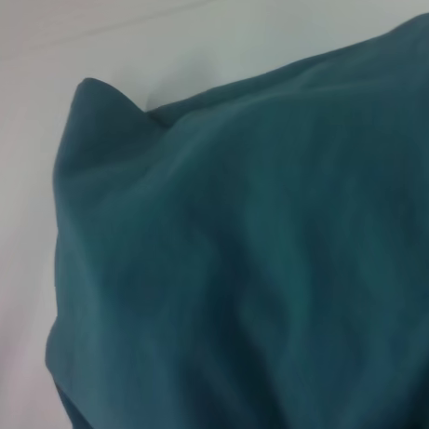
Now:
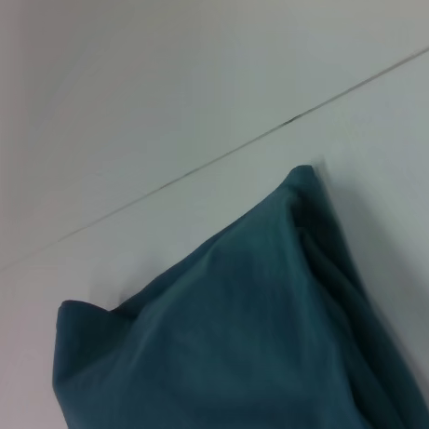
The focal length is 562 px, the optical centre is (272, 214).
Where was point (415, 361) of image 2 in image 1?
out of view
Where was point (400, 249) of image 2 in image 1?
out of view
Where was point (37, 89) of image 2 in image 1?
out of view
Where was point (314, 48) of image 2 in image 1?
out of view
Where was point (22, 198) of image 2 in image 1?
out of view
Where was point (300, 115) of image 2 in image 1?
out of view
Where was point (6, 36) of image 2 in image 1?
out of view
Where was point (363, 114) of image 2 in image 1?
out of view
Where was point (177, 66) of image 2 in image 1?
out of view
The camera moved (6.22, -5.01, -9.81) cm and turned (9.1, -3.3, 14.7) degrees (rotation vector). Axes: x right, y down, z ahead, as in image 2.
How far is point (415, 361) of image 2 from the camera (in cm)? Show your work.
In image 1: out of view, so can't triangulate
Estimated depth ≈ 29.2 cm
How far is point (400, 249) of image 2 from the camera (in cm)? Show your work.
In image 1: out of view, so can't triangulate
Estimated depth ≈ 31.6 cm
